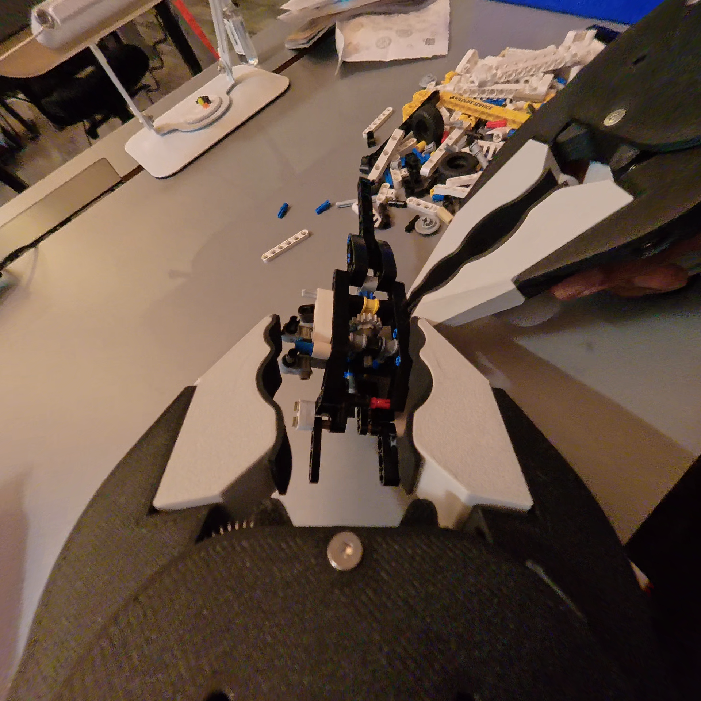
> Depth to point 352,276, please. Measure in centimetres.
15.5 centimetres
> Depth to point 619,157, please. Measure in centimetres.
10.1 centimetres
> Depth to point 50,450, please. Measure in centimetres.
22.8 centimetres
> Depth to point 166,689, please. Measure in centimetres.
3.7 centimetres
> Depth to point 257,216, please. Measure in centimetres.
29.5 centimetres
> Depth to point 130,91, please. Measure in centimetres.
148.6 centimetres
